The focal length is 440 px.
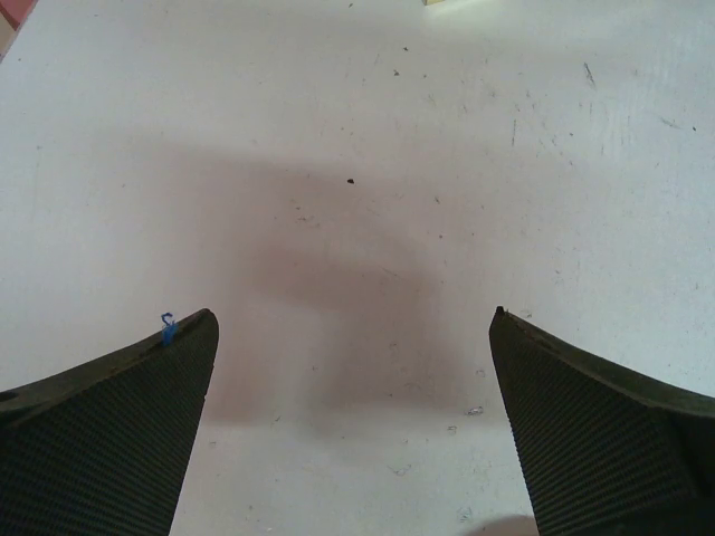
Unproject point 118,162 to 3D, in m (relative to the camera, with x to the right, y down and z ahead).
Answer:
(-0.116, -0.051, 0.212)

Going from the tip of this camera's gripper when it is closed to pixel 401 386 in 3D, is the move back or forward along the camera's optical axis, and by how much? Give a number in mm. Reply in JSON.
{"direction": "forward", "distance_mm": 30}

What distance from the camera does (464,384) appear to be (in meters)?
0.180

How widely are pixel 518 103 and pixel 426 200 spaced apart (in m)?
0.074

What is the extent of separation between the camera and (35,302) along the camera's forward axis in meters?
0.190

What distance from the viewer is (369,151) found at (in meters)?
0.213

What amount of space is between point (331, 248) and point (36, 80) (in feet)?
0.598

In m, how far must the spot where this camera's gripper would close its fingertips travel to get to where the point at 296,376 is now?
0.047

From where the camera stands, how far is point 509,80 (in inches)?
8.91

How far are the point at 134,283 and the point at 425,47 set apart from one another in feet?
0.616

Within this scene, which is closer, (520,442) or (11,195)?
(520,442)

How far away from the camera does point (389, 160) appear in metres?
0.212

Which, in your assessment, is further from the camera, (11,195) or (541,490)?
(11,195)

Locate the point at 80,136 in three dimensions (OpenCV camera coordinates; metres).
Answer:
(-0.138, -0.065, 0.216)

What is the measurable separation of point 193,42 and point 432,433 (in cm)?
22.9

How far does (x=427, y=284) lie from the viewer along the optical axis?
0.632 feet

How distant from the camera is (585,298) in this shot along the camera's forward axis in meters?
0.191

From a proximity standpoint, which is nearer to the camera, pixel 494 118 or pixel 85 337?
pixel 85 337

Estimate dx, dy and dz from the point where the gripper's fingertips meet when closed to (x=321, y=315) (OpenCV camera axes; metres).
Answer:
(-0.014, 0.003, 0.039)

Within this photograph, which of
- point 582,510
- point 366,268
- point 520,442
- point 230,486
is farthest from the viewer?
point 366,268

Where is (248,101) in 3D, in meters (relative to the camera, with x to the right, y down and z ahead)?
(-0.056, -0.085, 0.223)

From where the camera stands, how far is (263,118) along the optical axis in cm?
21.9

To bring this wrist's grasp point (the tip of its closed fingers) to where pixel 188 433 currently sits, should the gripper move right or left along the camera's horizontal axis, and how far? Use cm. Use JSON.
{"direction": "left", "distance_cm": 4.6}

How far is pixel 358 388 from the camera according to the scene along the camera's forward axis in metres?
0.179

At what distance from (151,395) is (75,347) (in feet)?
0.360

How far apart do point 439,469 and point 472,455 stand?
14 millimetres

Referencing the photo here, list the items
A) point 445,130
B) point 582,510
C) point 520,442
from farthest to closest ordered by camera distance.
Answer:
point 445,130
point 520,442
point 582,510
